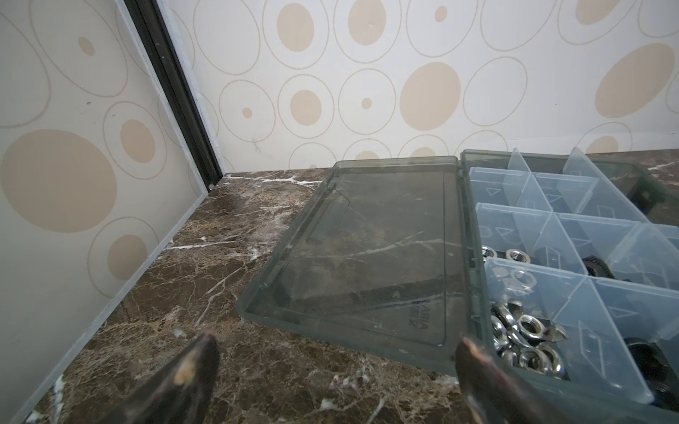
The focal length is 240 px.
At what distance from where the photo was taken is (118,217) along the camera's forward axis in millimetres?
322

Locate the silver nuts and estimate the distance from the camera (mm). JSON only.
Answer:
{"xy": [524, 329], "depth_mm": 192}

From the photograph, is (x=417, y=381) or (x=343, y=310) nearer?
(x=417, y=381)

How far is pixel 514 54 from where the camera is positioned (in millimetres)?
389

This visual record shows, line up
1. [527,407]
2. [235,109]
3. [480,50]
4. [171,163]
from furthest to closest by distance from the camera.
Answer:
[235,109]
[171,163]
[480,50]
[527,407]

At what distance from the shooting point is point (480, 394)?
8.0 centimetres

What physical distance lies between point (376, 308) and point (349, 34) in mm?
384

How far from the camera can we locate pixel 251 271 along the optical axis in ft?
0.896

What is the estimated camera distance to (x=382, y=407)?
0.166 meters

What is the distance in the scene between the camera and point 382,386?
177 millimetres

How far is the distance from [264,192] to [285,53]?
220mm

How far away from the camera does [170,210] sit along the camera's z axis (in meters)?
0.413

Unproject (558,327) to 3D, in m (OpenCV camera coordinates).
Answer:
(0.171, 0.084, 0.182)

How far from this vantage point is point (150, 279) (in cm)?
27.5

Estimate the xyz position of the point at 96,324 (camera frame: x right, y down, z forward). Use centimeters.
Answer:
(-28.6, 12.8, 28.2)

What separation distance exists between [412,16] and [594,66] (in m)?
0.316

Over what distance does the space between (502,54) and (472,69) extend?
4.6 cm

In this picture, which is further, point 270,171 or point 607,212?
point 270,171

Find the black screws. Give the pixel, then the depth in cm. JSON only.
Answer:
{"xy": [596, 268], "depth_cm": 20.6}
